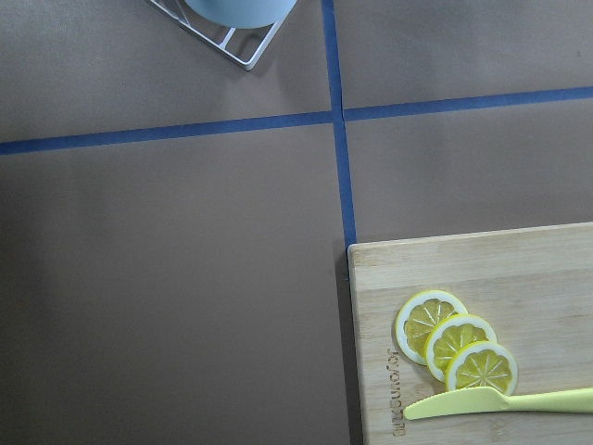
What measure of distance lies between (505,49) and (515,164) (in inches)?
3.84

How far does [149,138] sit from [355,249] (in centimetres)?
19.3

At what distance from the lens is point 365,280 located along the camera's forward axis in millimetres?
350

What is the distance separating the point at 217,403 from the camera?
358 mm

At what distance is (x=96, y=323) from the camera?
357 mm

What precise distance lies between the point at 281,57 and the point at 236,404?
0.958ft

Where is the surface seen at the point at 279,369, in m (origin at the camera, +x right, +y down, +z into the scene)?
(-0.015, 0.120, 0.359)

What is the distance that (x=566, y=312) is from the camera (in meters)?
0.350

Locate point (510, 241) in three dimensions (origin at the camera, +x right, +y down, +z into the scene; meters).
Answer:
(0.174, 0.013, 0.351)

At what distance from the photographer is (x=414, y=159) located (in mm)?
362

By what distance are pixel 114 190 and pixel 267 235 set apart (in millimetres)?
132

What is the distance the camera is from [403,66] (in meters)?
0.362

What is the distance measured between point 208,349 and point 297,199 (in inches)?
5.71

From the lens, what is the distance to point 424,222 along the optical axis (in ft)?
1.185

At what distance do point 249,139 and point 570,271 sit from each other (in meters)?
0.283

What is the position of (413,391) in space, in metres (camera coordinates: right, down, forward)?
(0.095, 0.135, 0.350)

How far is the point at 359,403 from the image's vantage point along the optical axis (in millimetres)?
360

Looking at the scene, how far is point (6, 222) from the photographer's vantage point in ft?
1.166
